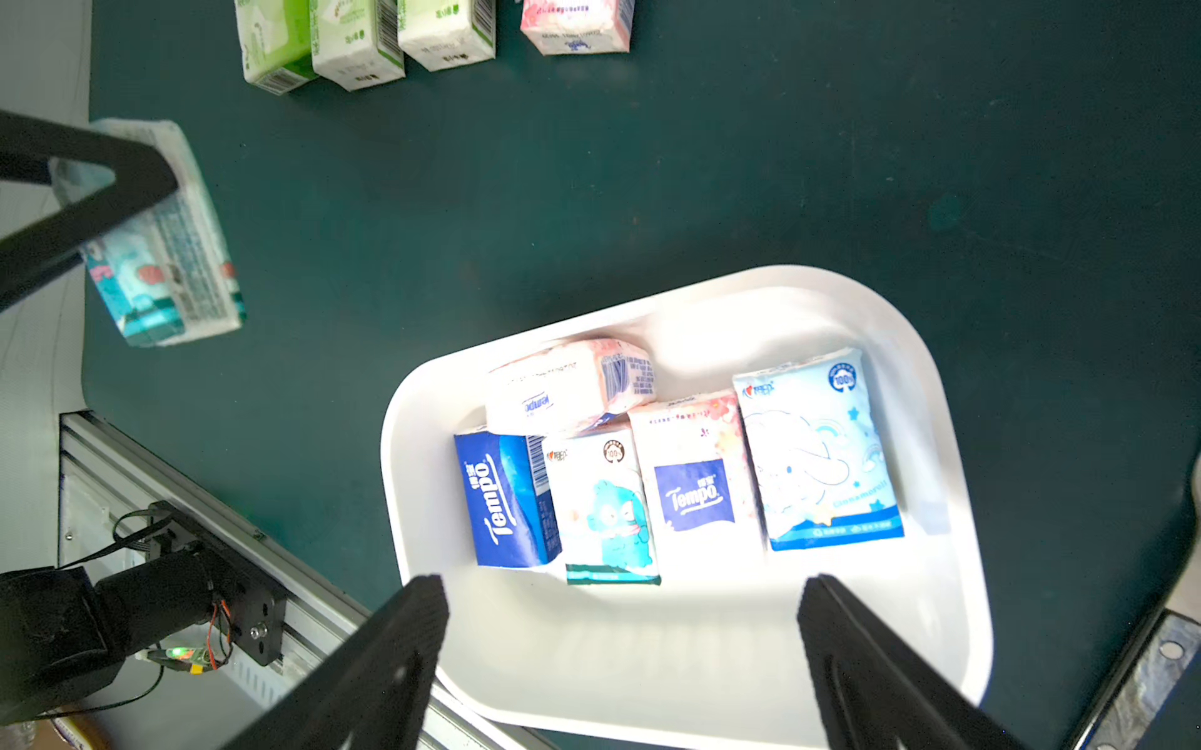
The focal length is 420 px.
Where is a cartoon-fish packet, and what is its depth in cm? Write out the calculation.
Position in the image: (594, 475)
Edge pixels: (556, 518), (645, 502)
Size in the image = √((645 - 556)² + (518 - 502)²) = 90 px
True size ≈ 4.9 cm
Distance = focal length × true size / size in the image = 420 × 4.9 / 90 = 22.9 cm
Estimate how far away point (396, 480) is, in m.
0.220
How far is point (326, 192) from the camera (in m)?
0.317
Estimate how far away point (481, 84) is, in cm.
26.4
